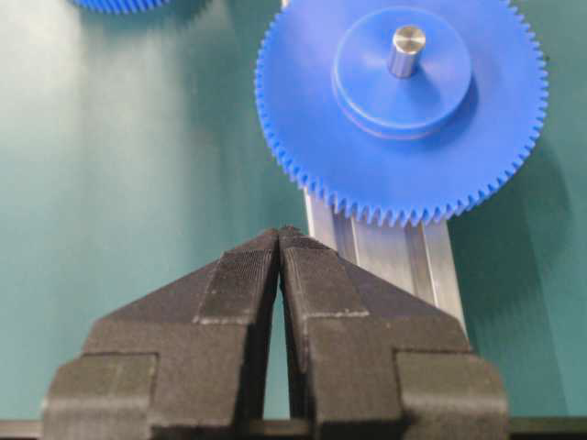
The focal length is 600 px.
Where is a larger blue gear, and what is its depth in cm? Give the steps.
Position in the image: (382, 176)
Edge pixels: (258, 112), (545, 112)
Size in pixels = 545 - 258 = 287 px
Real size: about 11.3 cm
Depth = focal length * real size / size in pixels = 600 * 11.3 / 287 = 23.6 cm
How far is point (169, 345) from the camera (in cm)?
8.3
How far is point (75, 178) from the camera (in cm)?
29.3
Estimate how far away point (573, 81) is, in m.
0.29
